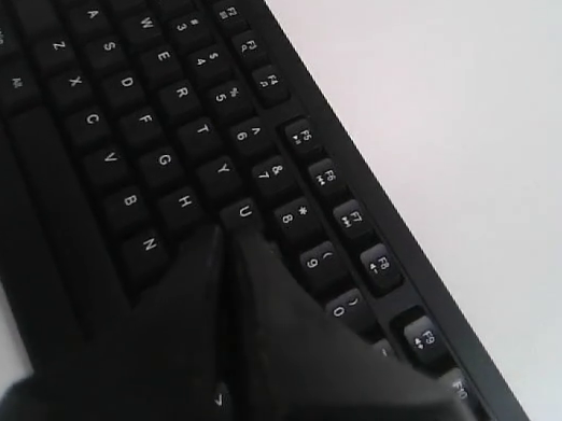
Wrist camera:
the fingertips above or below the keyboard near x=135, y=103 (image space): Below
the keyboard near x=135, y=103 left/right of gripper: Left
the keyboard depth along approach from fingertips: 11 centimeters
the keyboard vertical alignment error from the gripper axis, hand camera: 1 centimeter up
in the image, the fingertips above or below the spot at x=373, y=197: Below
